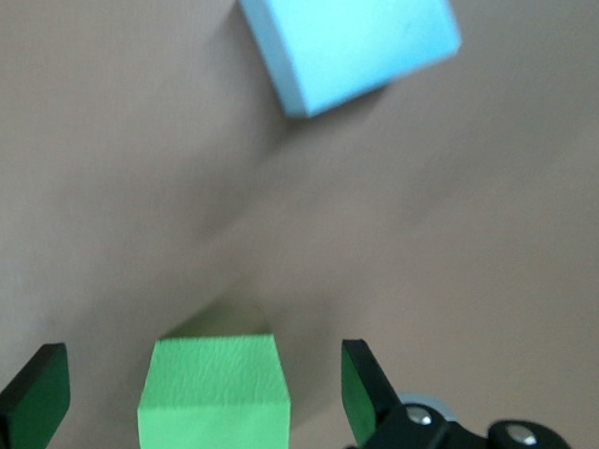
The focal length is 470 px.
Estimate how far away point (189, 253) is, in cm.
23.1
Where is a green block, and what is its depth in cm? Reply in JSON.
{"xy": [215, 406], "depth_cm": 18.1}
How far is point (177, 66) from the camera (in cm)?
21.8
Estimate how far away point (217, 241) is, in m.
0.230
